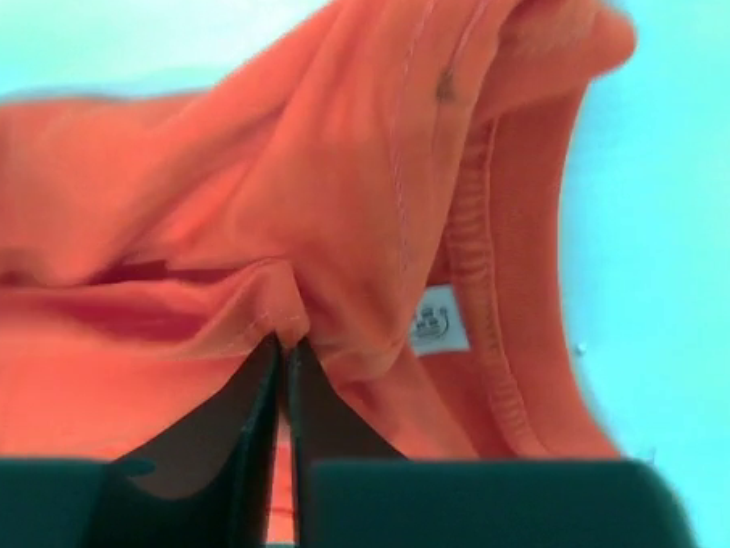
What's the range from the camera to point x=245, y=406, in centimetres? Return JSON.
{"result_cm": 10.6}
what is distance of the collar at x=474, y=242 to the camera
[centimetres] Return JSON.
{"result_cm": 16.3}
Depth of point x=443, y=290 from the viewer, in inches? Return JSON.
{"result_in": 6.9}
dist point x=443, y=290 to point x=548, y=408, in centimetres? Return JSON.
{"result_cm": 5.3}
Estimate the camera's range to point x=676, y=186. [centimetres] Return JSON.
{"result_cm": 14.9}
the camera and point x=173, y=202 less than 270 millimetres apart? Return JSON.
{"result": true}
